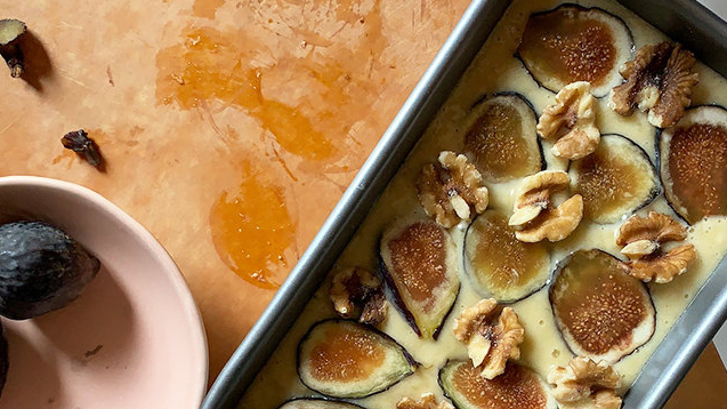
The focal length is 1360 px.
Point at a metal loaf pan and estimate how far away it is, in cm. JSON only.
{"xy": [652, 377], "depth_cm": 50.6}
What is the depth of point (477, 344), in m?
0.51
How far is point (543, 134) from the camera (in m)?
0.51
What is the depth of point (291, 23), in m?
0.53
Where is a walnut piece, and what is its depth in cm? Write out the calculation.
Location: (656, 83)
Opposite edges: (620, 113), (692, 54)
Size in pixels = √((692 - 620)² + (113 - 54)²) = 93 px
True size ≈ 3.5 cm
Depth = focal length · true size / size in pixels = 1360 · 3.5 / 93 = 51.2 cm
